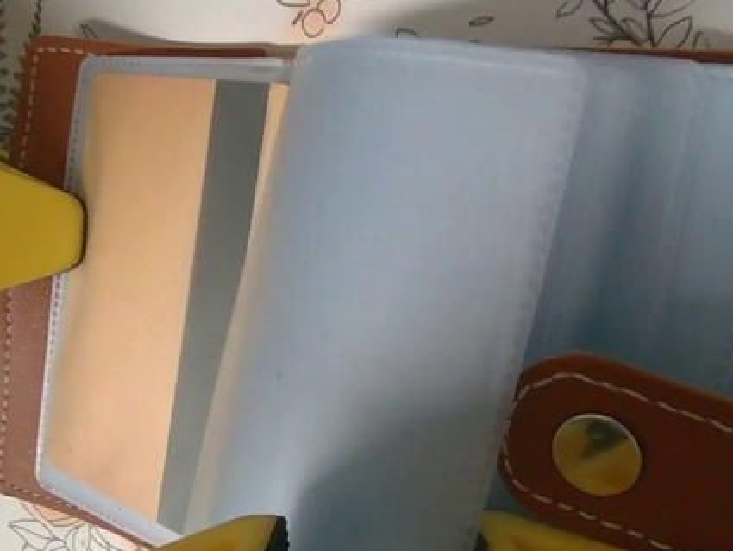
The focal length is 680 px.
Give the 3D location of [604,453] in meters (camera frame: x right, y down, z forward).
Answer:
(0.027, 0.021, 0.077)

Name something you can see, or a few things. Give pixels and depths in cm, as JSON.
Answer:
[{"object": "pale sheet", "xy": [394, 306], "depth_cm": 8.7}]

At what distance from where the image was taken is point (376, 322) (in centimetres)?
8.8

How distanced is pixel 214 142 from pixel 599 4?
68mm

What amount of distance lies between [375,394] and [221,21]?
0.09 m

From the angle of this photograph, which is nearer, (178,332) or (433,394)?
(433,394)

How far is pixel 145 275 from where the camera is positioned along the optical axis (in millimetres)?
134

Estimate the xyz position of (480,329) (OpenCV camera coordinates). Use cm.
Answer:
(1.4, 0.7, 8.2)

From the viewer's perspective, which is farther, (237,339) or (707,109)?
(237,339)

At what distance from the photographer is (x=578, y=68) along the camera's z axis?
0.256 feet

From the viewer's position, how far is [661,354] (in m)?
0.09

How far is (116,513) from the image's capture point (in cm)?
13.9

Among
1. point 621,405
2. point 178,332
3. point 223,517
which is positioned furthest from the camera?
point 178,332

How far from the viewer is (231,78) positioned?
12.1cm

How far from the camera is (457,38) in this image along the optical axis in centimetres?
10.7

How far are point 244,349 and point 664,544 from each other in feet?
0.21

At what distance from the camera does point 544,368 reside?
8.0 cm
